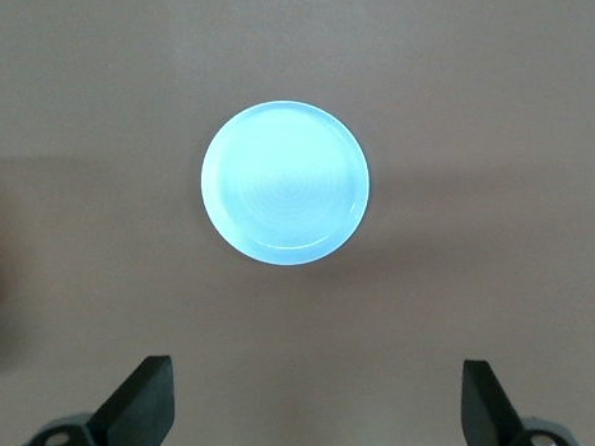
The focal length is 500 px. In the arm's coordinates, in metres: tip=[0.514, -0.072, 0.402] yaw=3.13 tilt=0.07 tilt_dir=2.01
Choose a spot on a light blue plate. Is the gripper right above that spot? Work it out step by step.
Light blue plate: pixel (284, 171)
Where the gripper would land: (331, 182)
Offset right in the image ≈ -0.052 m
Offset up in the image ≈ 0.014 m
Image right, in the arm's axes = (cos(yaw), sin(yaw)) = (cos(3.13), sin(3.13)) = (-1.000, 0.012)
Image up, in the arm's axes = (-sin(yaw), cos(yaw)) = (-0.012, -1.000)
Move = offset right × image right + offset up × image up = -0.052 × (-1.000, 0.012) + 0.014 × (-0.012, -1.000) = (0.052, -0.015) m
New position = tip + move = (0.514, -0.072) + (0.052, -0.015) = (0.566, -0.087) m
Distance to move = √(0.052² + (-0.015)²) = 0.054 m
Lined up (within 0.02 m)? 0.054 ≥ 0.02, so no
